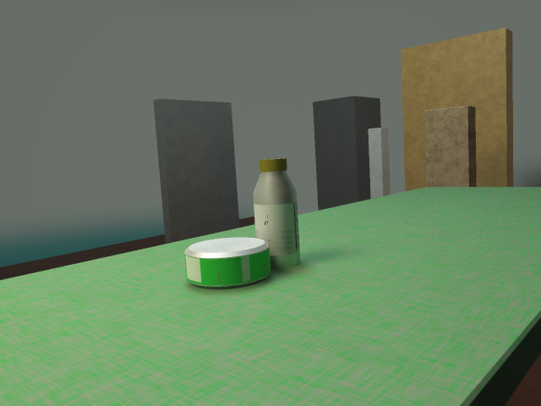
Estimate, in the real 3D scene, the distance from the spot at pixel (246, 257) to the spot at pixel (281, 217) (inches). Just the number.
3.0

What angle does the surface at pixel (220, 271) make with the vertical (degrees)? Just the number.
0

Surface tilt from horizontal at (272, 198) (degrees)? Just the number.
90

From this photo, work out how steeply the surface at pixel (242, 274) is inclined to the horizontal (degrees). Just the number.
90

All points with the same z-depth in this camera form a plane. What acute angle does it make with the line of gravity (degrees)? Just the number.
6

